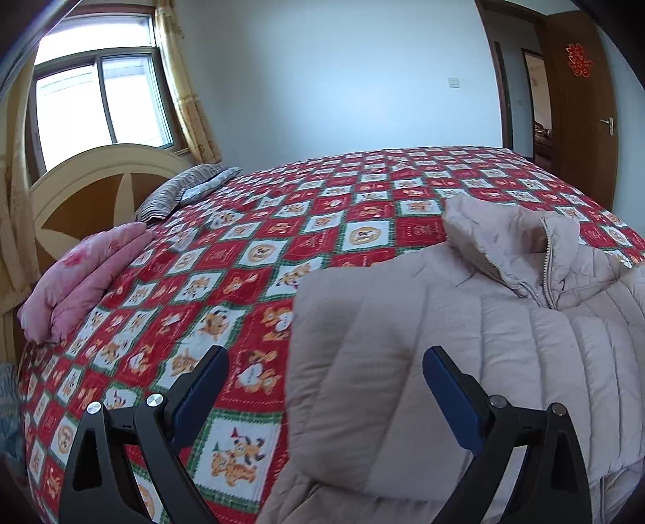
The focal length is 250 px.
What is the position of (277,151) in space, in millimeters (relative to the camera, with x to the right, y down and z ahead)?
(-428, -1137, 2007)

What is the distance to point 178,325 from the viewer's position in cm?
31.0

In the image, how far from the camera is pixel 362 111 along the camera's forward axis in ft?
5.531

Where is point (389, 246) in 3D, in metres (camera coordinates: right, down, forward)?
(0.093, -0.045, 0.352)

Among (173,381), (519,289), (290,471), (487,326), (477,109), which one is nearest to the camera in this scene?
(290,471)

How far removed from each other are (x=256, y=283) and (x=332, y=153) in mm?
1923

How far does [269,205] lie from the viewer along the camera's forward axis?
2.143 feet

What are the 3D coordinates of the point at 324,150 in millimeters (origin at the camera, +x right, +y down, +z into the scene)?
(-6, -1094, 1945)

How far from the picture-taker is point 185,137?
4.493ft

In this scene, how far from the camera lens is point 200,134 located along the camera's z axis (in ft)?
4.580

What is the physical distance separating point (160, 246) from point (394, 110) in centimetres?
193.7

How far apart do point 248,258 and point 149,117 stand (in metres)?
1.736

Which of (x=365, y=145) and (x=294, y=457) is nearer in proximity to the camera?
(x=294, y=457)

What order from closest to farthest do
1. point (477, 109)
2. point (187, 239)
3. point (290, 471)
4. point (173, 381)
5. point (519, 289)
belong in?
point (290, 471), point (519, 289), point (173, 381), point (187, 239), point (477, 109)

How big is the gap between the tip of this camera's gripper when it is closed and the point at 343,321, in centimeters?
6.6

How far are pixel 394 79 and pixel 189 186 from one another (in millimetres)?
1727

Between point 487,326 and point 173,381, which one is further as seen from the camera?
point 173,381

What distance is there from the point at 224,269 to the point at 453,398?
16.26 inches

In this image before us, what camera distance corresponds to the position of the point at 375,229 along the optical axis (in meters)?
0.402

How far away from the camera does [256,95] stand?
1691 millimetres

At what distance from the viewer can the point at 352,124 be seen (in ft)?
5.793

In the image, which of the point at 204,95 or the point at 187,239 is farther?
the point at 204,95

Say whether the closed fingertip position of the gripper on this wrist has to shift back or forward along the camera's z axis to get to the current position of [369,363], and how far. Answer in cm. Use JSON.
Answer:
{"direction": "forward", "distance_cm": 2.5}

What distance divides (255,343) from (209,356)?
18.1 centimetres

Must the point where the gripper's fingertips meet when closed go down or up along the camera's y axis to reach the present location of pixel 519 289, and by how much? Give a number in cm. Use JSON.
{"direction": "up", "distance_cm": 2.2}

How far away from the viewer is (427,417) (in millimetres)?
115

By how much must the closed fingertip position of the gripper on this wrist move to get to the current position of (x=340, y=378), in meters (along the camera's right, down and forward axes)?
(0.010, 0.031, 0.022)
